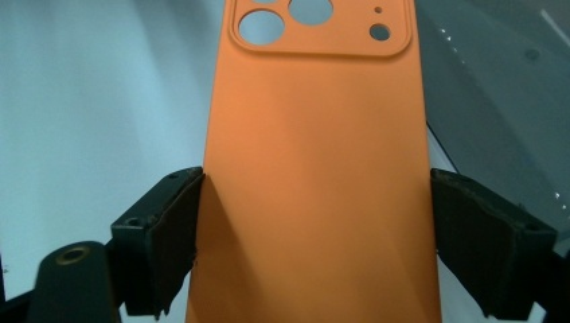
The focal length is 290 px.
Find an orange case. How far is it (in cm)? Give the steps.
Location: (315, 244)
Edge pixels: (205, 161), (428, 161)
Apparent span = 428 - 205 = 223 px
Actual span ≈ 6.4 cm
Distance = focal length × actual span / apparent span = 290 × 6.4 / 223 = 8.3 cm
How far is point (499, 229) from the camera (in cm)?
6.1
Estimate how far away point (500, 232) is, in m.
0.06
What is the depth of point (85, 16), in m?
0.20
